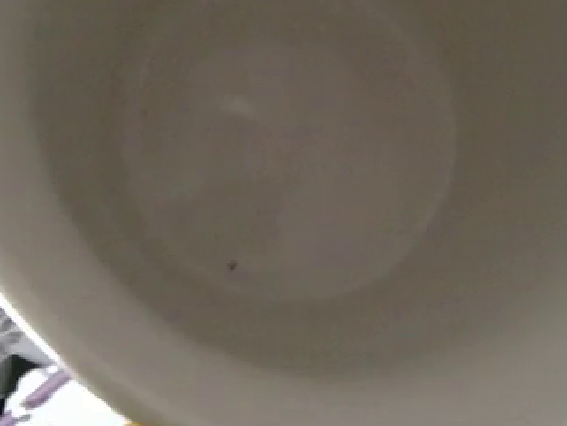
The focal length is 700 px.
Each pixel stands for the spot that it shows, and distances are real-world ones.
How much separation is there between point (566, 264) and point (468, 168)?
3.6 centimetres

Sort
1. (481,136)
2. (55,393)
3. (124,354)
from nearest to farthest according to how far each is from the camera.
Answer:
(124,354), (481,136), (55,393)

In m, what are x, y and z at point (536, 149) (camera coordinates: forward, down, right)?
(0.102, -0.010, 0.038)

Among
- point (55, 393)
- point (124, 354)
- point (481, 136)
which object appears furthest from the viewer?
point (55, 393)

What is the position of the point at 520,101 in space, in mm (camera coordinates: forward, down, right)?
(105, -17, 37)

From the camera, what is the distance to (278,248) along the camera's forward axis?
0.12m

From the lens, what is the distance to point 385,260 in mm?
120

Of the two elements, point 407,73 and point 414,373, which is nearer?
point 414,373

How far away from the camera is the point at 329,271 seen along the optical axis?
0.12m

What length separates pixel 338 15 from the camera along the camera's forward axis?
0.397 feet

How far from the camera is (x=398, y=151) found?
4.82 inches

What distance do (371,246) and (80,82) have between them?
0.06 m

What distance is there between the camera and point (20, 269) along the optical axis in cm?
6.1

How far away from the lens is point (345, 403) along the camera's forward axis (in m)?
0.07

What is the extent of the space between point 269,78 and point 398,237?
3.6cm

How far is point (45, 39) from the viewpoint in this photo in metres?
0.09

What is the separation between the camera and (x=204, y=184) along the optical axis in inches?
4.68

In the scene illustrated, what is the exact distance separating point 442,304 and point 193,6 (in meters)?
0.06

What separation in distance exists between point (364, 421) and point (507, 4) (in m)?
0.07

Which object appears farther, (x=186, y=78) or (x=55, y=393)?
(x=55, y=393)

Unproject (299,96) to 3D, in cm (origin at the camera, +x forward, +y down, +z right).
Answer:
(12.3, -2.1, 0.3)

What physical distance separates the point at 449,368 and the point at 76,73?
6.2 centimetres

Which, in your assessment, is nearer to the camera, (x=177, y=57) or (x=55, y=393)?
(x=177, y=57)
